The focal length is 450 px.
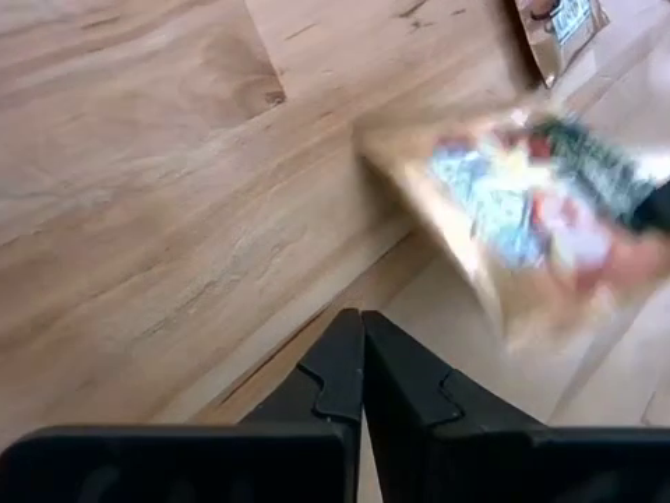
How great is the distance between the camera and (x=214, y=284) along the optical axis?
0.089 metres

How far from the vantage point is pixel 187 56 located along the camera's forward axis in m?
0.083

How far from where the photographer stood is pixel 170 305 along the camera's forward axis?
8.4 cm

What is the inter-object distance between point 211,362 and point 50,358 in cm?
2.8

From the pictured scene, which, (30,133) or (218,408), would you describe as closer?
(30,133)

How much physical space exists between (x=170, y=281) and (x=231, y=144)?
0.095 ft

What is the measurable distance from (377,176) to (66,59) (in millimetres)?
68

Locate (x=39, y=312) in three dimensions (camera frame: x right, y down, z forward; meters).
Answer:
(-0.048, 0.010, 0.071)

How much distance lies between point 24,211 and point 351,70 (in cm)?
7.3

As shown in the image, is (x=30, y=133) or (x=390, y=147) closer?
(x=30, y=133)

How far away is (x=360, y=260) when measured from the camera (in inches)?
4.32

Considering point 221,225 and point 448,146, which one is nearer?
point 221,225

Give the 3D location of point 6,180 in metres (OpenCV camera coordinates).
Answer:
(-0.051, -0.011, 0.068)

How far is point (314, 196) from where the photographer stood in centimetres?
10.1

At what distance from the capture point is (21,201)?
2.72 inches

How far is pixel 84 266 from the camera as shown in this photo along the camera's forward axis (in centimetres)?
7.5

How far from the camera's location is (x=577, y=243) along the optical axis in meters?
0.107
